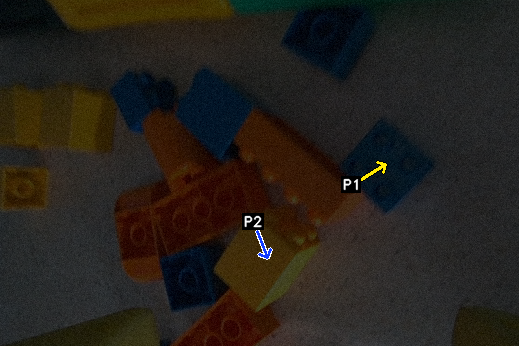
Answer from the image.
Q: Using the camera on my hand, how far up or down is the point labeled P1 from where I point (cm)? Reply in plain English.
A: In the tool frame, the up-or-down offset from the tool line to the point labeled P1 is 1.1 centimeters up.
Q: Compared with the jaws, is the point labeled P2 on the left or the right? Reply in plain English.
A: To line up with the point labeled P2, the gripper must shift left.
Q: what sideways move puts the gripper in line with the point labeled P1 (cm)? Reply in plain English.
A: Compared with the fingertips, the point labeled P1 sits off to the side by 3.7 centimeters right.
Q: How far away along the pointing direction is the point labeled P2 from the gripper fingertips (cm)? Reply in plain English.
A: The point labeled P2 lies ahead of the gripper tips, along the gripper axis, by 7.4 centimeters.
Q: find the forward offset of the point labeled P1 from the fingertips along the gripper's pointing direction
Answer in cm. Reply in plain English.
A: The along-axis distance from the fingertips to the point labeled P1 works out to 8.3 centimeters.
